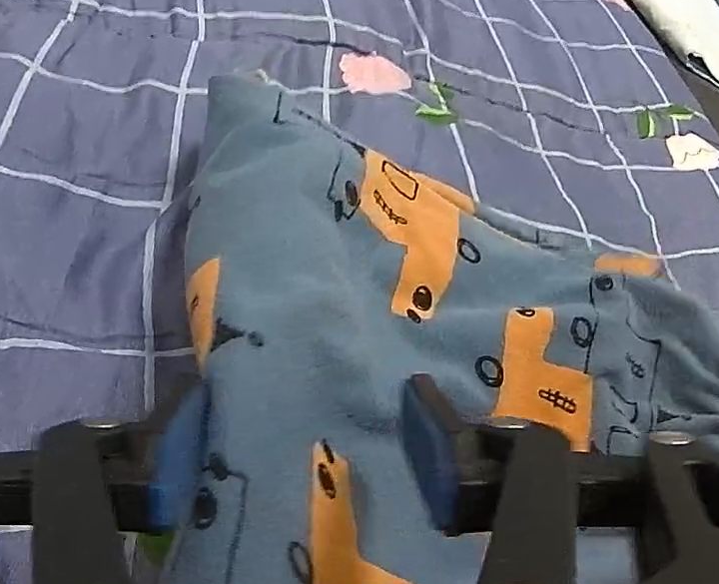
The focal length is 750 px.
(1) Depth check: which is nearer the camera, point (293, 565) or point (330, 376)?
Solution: The nearer one is point (293, 565).
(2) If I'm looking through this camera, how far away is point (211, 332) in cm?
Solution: It's 18.3 centimetres away.
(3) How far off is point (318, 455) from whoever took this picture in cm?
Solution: Somewhere near 17.6 centimetres.
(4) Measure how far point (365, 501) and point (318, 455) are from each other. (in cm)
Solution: Roughly 1.8 centimetres.
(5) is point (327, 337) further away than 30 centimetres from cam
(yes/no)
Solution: No.
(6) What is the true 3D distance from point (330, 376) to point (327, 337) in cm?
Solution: Roughly 1.0 centimetres in a straight line.
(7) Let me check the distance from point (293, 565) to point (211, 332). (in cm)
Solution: roughly 6.1 centimetres
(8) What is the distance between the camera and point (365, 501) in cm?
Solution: Roughly 18.1 centimetres.
